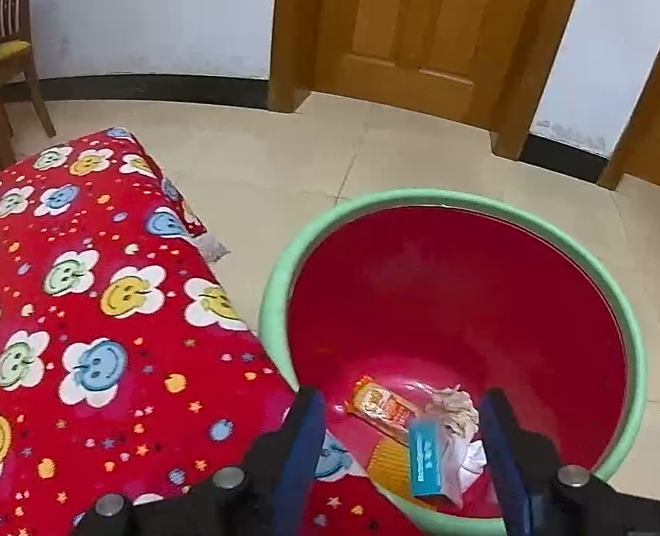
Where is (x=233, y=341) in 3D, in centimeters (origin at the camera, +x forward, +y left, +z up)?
(18.6, 4.4, -3.3)

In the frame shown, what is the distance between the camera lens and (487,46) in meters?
1.38

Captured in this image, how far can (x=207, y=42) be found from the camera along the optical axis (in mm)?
1444

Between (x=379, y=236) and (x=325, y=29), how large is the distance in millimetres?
1526

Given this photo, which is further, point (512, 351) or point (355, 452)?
point (355, 452)

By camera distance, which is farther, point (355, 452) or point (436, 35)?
point (436, 35)

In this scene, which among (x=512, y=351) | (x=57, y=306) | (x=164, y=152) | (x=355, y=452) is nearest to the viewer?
(x=57, y=306)

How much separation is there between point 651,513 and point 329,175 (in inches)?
50.35

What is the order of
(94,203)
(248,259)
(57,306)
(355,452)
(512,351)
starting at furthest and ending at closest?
(248,259) > (355,452) > (512,351) > (94,203) > (57,306)

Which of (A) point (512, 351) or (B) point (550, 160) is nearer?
(A) point (512, 351)

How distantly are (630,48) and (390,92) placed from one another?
3.146 ft

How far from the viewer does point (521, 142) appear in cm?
139.6

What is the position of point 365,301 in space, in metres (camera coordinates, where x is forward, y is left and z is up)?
(0.359, -0.030, -0.029)

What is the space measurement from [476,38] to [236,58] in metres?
0.92

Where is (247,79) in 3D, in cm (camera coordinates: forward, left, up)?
(151.8, 34.5, 73.2)

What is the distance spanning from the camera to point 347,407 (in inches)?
17.12

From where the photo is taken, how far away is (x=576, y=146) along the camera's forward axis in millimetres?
1346

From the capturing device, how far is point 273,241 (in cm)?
107.3

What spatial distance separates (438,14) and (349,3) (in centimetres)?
34.6

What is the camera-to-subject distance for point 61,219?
0.25 m

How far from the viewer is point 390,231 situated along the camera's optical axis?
31.2 cm

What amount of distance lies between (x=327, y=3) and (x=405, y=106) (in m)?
0.55

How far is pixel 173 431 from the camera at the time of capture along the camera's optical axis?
15.3 cm
